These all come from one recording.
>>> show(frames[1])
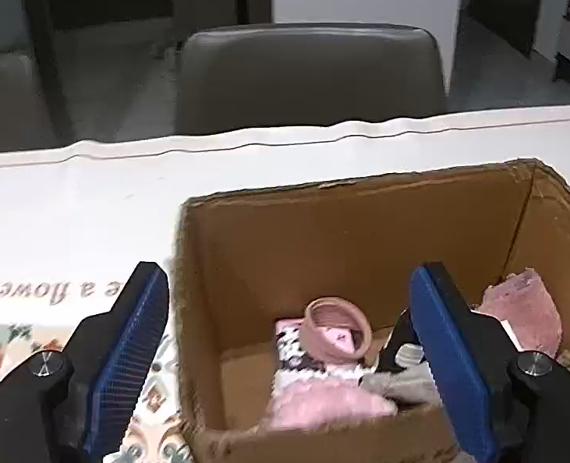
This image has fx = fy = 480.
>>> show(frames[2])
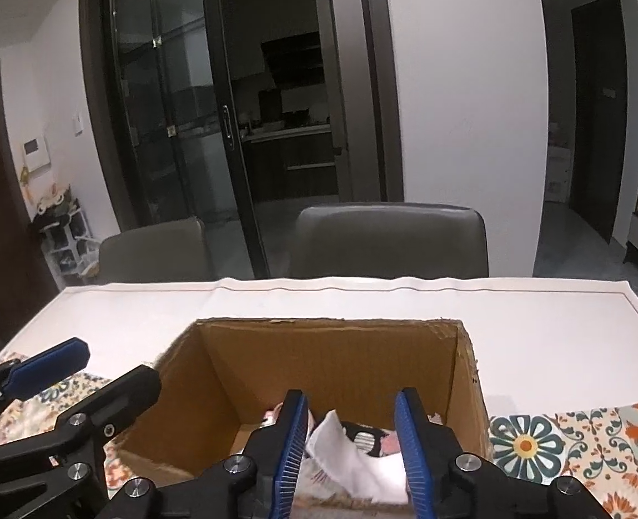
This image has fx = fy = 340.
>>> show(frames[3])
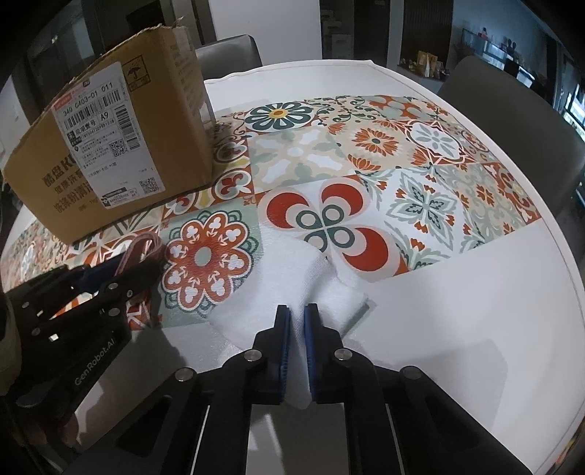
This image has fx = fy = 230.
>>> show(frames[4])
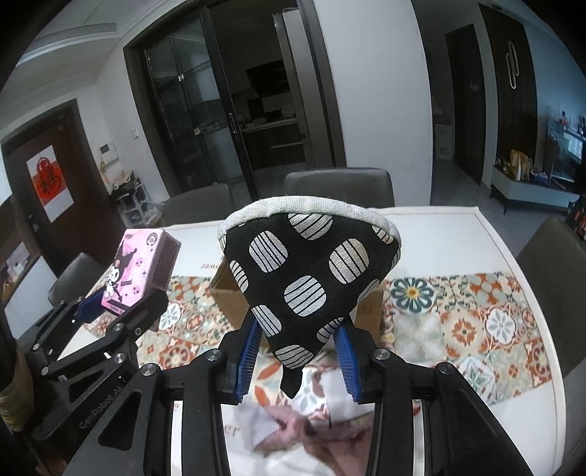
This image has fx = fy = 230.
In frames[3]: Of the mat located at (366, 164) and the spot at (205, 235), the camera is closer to the spot at (205, 235).
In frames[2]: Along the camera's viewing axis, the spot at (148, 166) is 66.5 in out.
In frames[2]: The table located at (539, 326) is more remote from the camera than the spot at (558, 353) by 2.2 in.
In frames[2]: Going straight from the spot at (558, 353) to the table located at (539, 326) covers 2.5 in.
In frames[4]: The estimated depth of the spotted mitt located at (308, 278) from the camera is 3.8 in.
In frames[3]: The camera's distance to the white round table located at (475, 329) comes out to 4.4 in.
